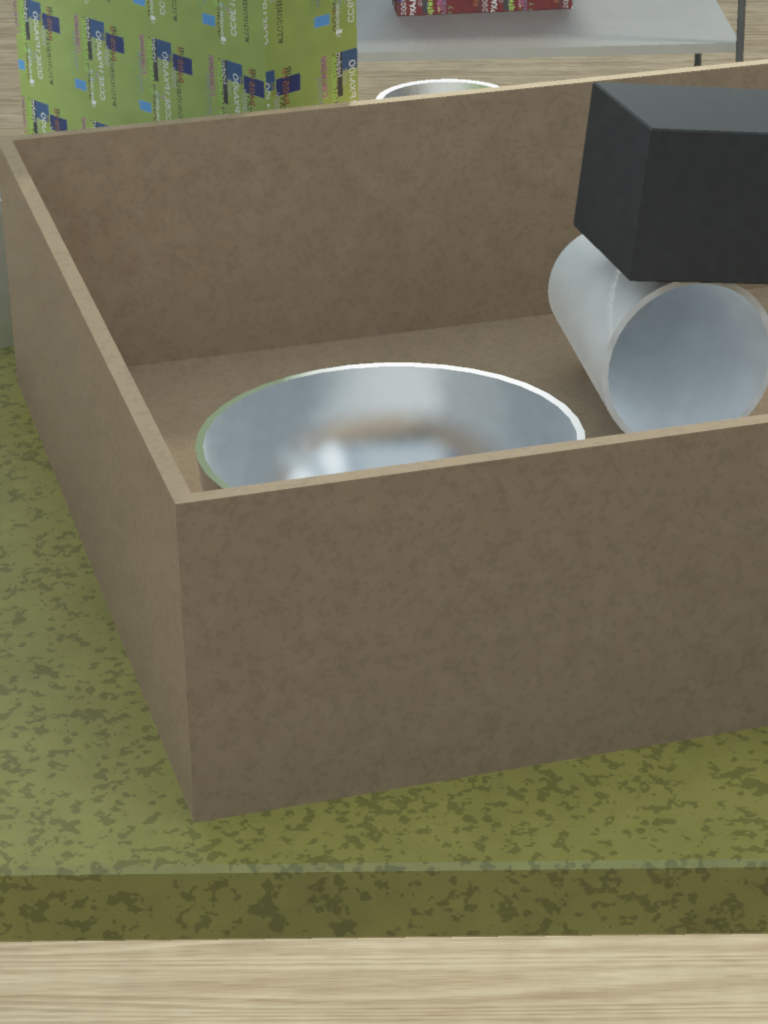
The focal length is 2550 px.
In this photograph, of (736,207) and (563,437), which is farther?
(736,207)

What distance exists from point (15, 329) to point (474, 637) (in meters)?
0.402

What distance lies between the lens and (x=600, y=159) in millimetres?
1101

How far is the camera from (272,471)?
1027 millimetres

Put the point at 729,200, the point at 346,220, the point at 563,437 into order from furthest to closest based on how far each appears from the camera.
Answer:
the point at 346,220, the point at 729,200, the point at 563,437

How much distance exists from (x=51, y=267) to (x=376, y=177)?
0.231 metres

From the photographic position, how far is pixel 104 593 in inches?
39.71

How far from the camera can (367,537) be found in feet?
2.741

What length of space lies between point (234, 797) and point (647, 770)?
145mm

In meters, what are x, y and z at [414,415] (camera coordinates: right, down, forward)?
(0.013, -0.040, 1.045)

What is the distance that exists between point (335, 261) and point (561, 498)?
399mm

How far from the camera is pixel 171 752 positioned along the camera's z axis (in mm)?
893

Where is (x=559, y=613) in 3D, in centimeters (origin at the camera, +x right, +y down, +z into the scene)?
(6.0, 3.5, 86.9)

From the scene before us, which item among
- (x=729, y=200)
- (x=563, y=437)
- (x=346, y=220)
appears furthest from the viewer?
(x=346, y=220)

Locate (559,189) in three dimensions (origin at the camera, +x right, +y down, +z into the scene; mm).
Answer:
(85, -157, 1239)

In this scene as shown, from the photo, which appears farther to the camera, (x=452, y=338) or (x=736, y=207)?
(x=452, y=338)

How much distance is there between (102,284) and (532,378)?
0.676 feet

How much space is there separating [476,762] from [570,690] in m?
0.041

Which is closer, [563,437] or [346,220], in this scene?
[563,437]

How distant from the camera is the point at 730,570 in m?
0.881

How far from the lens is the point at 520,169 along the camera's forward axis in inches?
48.38

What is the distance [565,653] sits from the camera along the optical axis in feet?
2.876

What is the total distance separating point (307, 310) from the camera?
122.9 cm
